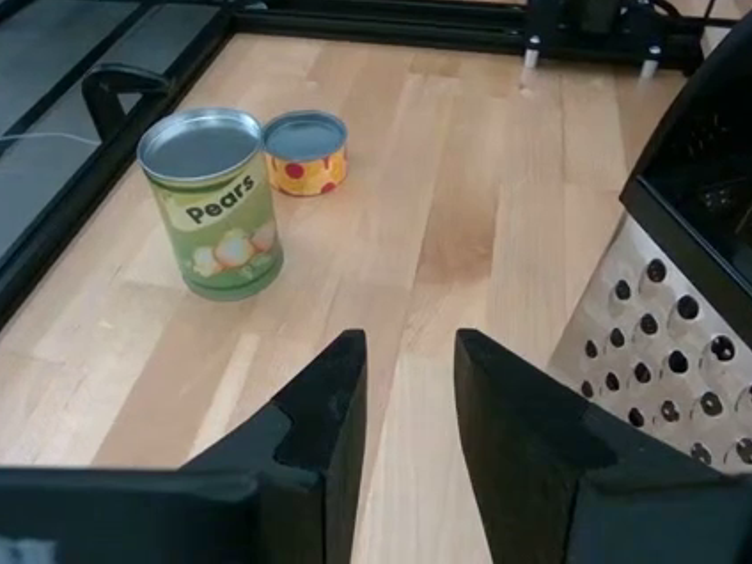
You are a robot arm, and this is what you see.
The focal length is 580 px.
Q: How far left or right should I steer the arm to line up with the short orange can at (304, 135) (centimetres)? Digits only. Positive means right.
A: -4.8
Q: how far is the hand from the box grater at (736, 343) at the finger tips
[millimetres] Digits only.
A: 82
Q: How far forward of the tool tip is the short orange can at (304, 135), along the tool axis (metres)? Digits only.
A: 0.329
